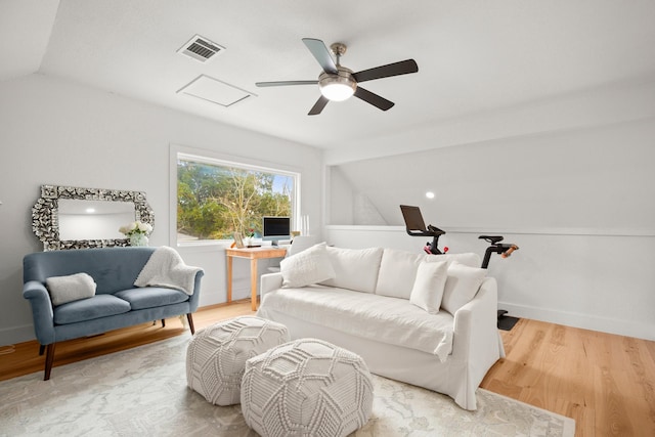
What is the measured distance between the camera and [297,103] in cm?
365

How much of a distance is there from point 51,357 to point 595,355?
4.26 m

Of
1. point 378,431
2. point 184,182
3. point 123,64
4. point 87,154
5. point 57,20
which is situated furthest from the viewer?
point 184,182

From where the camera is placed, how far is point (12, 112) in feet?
9.42

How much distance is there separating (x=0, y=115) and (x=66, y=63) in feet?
2.41

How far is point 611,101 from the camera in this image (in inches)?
126

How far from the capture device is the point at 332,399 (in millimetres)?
1581

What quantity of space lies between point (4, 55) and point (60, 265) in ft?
5.47

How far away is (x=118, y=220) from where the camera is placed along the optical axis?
11.3 ft

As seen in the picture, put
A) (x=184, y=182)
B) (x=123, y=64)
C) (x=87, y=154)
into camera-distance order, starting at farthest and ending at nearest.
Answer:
(x=184, y=182) → (x=87, y=154) → (x=123, y=64)

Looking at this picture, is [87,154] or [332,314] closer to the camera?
[332,314]

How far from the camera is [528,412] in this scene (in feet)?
6.28

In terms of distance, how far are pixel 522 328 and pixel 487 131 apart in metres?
2.27

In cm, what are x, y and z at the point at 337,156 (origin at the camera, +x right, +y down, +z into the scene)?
(17, -108, 558)

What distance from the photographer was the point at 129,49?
8.29 feet

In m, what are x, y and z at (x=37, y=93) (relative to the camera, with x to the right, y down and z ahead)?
(-2.68, -1.15, 2.99)

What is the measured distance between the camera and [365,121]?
425 centimetres

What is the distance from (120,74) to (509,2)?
124 inches

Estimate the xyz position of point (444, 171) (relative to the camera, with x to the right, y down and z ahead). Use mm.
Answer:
(1712, -688, 4734)

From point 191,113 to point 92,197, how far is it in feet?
4.83

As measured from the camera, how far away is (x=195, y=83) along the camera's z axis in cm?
310

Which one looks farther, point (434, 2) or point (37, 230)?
point (37, 230)

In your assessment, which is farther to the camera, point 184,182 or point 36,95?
point 184,182
